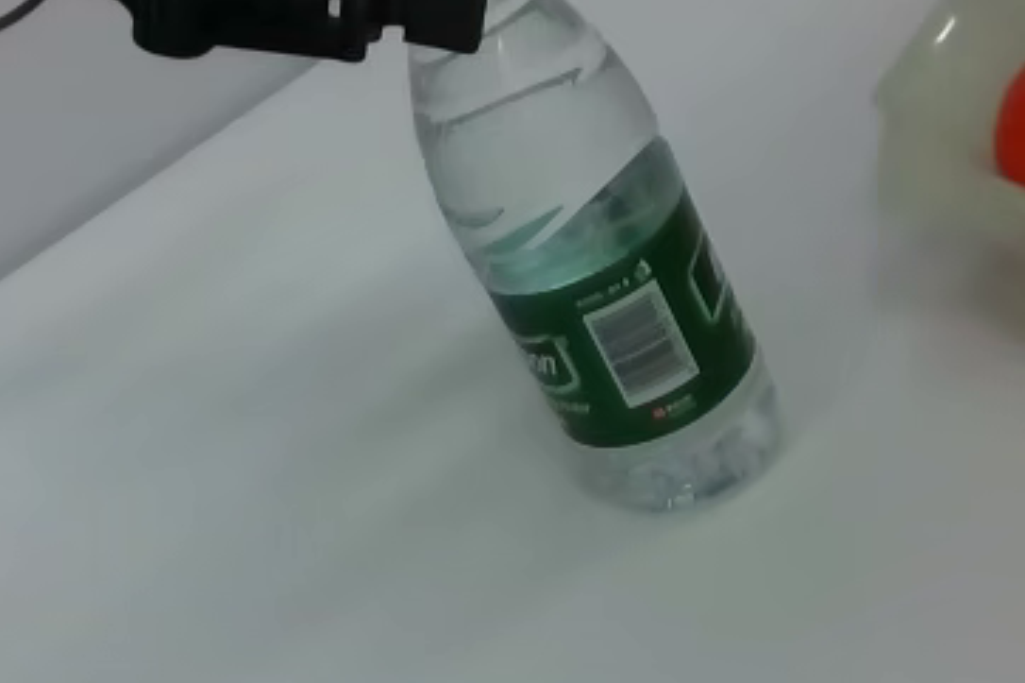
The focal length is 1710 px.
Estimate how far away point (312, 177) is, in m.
0.83
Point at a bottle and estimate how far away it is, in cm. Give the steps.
Pixel: (553, 171)
Edge pixels: (458, 239), (663, 143)
Apparent size = √((663 − 458)² + (239 − 143)²) = 226 px
Physical size ≈ 5.6 cm
Depth = focal length × physical size ÷ apparent size = 1710 × 5.6 ÷ 226 = 42.4 cm
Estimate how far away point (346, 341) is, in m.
0.67
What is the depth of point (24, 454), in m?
0.71
